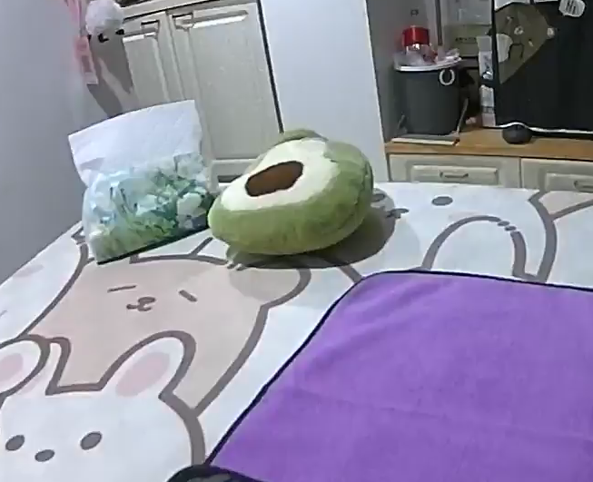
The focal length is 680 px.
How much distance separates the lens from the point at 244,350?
23.68 inches

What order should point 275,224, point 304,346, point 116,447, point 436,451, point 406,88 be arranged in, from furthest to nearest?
1. point 406,88
2. point 275,224
3. point 304,346
4. point 116,447
5. point 436,451

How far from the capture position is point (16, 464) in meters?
0.530

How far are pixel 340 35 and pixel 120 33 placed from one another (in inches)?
45.97

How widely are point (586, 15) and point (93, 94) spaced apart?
1565 mm

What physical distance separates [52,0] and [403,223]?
3.060ft

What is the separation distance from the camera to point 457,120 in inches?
97.63

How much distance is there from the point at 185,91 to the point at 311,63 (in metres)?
0.654

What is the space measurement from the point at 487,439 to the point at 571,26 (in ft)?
6.572

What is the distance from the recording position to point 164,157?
85.7cm

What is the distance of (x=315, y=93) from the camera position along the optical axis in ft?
8.425

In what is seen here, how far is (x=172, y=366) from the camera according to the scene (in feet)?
1.985

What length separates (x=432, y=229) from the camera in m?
0.731

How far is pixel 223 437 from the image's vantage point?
0.501 meters

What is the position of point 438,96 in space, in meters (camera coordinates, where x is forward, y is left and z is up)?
(2.419, -0.501, 0.538)

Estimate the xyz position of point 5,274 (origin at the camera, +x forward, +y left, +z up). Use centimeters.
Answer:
(122.3, 56.7, -4.6)

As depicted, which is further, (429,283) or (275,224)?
(275,224)

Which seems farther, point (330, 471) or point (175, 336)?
point (175, 336)

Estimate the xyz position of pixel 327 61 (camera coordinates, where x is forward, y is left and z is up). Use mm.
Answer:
(2476, -94, 671)

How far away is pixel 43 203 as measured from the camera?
129.6cm

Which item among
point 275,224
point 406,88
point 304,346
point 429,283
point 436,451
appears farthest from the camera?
point 406,88

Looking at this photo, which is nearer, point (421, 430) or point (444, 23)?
point (421, 430)

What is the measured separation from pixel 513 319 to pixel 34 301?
1.854 ft
